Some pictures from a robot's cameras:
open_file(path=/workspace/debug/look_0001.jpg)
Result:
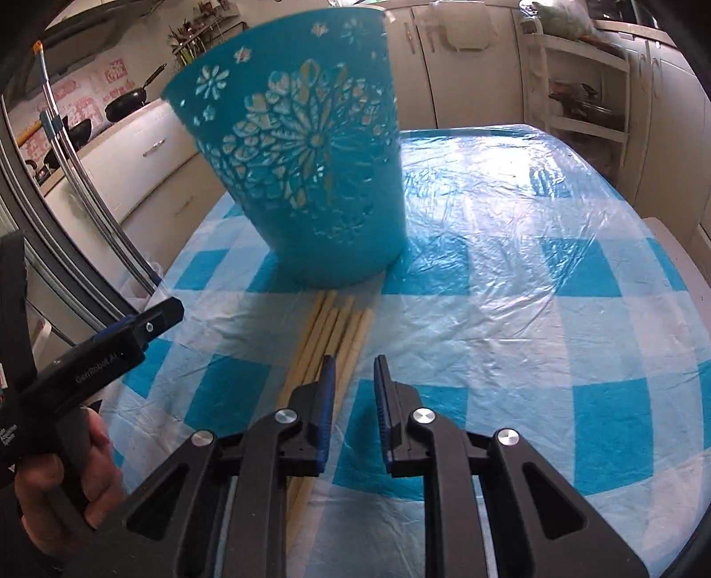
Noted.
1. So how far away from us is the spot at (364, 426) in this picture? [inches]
Maybe 4.7 in.
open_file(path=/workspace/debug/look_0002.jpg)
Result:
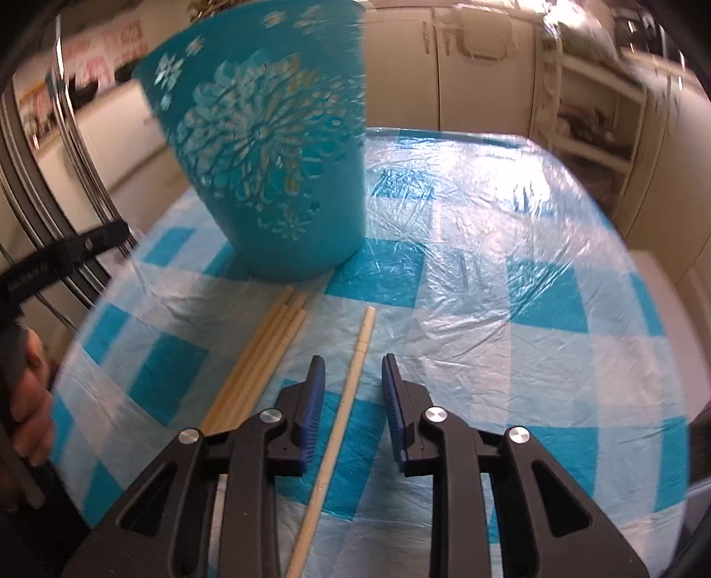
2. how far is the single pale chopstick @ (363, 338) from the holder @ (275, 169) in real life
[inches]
Straight line: 3.7 in.
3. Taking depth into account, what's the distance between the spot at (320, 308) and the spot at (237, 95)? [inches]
Straight line: 4.8 in.
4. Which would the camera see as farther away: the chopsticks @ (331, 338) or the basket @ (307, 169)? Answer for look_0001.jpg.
It would be the chopsticks.
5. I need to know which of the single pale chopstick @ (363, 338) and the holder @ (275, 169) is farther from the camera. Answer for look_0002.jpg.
The single pale chopstick lies farther out.
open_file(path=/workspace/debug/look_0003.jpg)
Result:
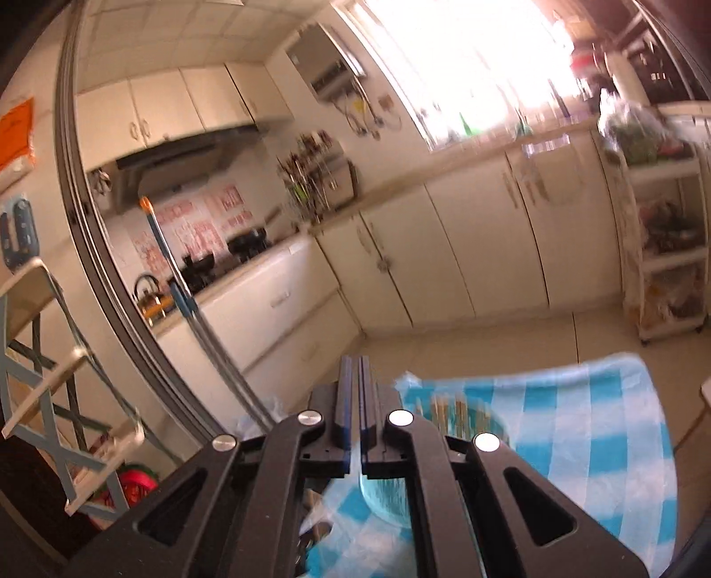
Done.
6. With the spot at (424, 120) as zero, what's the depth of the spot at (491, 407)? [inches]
Close to -38.9 in.
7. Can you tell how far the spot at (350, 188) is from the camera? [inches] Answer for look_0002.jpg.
Approximately 5.8 in.
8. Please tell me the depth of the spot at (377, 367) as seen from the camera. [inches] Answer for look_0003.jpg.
Estimated at 56.0 in.
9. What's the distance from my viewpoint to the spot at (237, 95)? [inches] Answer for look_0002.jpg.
Looks like 3.1 in.
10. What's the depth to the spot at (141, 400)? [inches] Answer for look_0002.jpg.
Maybe 5.0 in.
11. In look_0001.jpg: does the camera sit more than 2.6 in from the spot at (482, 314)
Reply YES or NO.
YES
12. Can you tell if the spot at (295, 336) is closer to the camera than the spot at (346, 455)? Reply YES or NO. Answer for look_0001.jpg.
NO
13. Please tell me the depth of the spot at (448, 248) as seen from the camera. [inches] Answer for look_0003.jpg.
It's roughly 44.7 in from the lens.
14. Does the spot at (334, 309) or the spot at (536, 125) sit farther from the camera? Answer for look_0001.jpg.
The spot at (536, 125) is the more distant one.
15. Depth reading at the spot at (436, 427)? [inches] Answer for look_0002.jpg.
The spot at (436, 427) sits about 2.8 in away.
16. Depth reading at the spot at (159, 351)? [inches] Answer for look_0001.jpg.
Estimated at 7.5 in.
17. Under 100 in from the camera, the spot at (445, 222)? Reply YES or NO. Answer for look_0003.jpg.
YES
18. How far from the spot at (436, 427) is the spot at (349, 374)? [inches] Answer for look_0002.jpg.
My estimate is 2.5 in.
